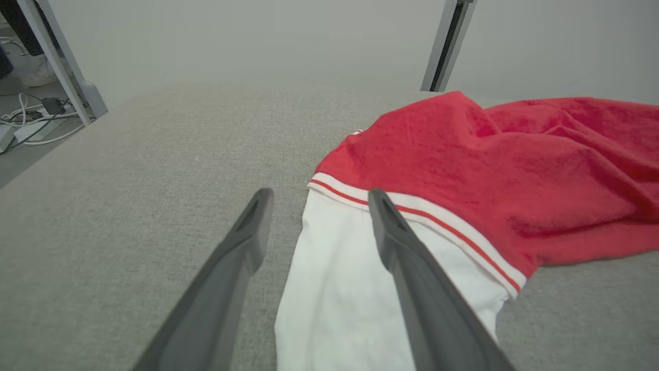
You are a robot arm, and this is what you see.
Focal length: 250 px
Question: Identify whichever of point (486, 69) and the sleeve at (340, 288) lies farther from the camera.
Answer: point (486, 69)

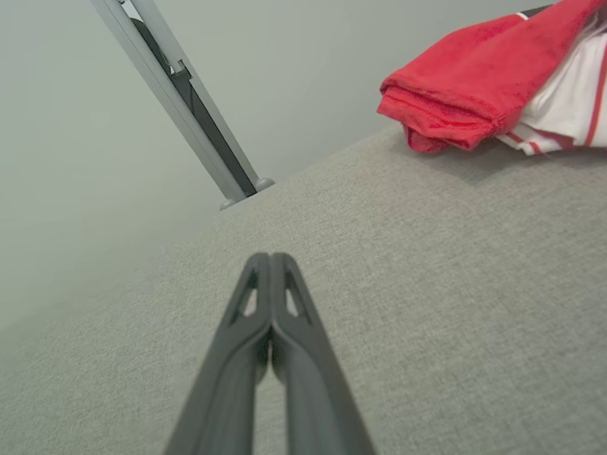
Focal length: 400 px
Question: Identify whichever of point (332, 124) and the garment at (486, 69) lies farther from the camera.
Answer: point (332, 124)

